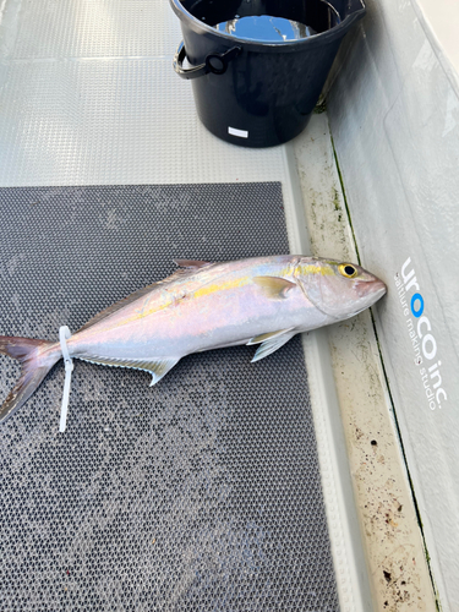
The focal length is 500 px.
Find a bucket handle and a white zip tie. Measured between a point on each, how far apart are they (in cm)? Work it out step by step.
Bucket handle: pixel (208, 65), depth ≈ 76.8 cm
White zip tie: pixel (67, 375), depth ≈ 73.8 cm
Offset across the image ≈ 51.4 cm
Depth offset = 76.8 − 73.8 = 3.0 cm
Distance = √(offset across the image² + depth offset²) = √(51.4² + 3.0²) = 51.5 cm
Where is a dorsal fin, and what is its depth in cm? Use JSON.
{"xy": [145, 290], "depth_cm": 75.8}
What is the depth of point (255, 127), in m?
0.908
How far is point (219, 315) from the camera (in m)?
0.715
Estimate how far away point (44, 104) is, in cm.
100.1
